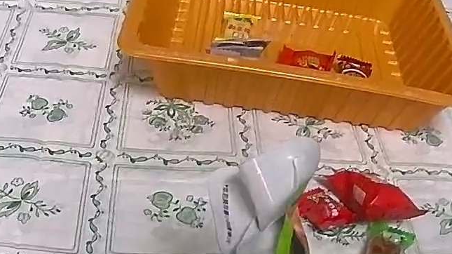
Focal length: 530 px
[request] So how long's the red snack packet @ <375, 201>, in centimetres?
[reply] 6.9 centimetres
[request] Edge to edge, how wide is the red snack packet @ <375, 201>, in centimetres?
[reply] 2.8 centimetres
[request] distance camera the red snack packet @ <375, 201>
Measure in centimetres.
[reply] 32.6 centimetres
